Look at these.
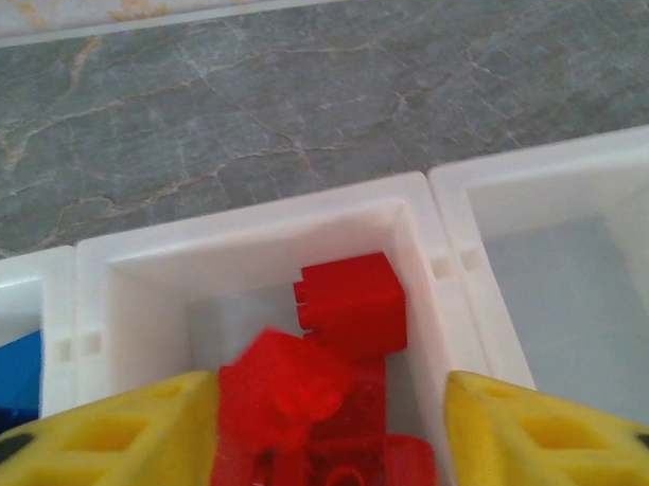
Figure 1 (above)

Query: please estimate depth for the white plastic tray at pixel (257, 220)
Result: Approx. 0.138 m.
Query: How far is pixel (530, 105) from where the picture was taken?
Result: Approx. 0.242 m.
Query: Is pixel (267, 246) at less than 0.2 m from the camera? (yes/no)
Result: Yes.
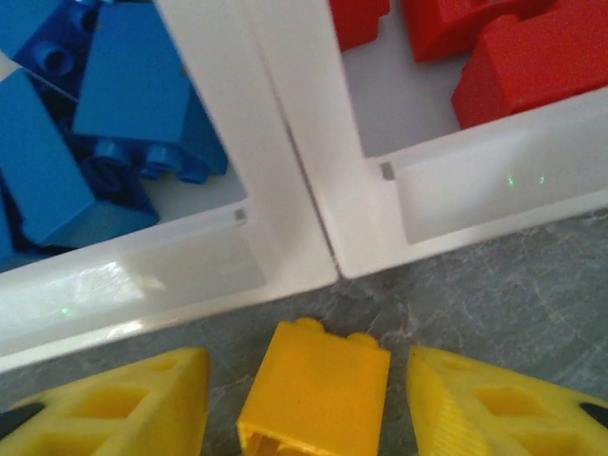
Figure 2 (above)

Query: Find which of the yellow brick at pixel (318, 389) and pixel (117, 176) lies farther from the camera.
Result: Pixel (117, 176).
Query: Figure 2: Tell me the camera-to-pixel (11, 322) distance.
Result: Approx. 0.085 m.
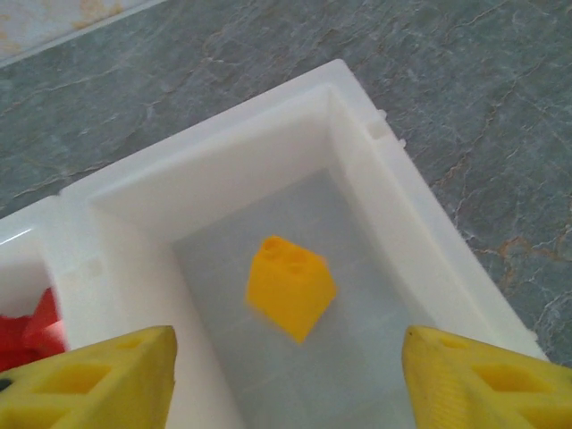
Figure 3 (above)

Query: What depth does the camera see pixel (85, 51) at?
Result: Approx. 0.253 m.
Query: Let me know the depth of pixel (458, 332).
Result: Approx. 0.128 m.
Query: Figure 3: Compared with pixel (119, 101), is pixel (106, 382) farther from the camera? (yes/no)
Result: No.
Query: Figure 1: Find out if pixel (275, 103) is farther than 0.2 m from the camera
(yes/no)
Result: Yes.
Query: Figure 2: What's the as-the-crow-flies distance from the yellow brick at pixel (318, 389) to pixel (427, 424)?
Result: Approx. 0.025 m.
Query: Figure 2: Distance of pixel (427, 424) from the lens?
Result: Approx. 0.079 m.
